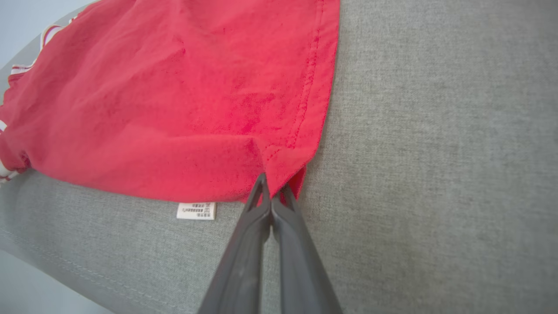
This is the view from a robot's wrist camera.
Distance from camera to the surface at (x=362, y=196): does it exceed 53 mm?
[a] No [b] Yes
[b]
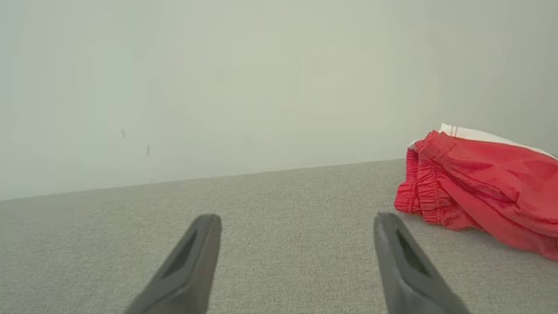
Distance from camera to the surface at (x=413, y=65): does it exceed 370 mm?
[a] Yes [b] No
[a]
